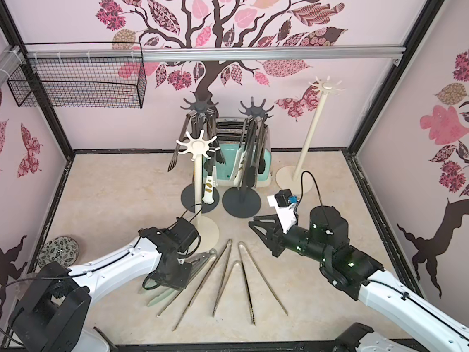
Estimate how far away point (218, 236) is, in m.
0.983
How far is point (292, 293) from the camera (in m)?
0.877
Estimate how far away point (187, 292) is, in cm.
87.1
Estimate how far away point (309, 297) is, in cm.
86.6
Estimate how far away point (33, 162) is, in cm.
102.4
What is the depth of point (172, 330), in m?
0.806
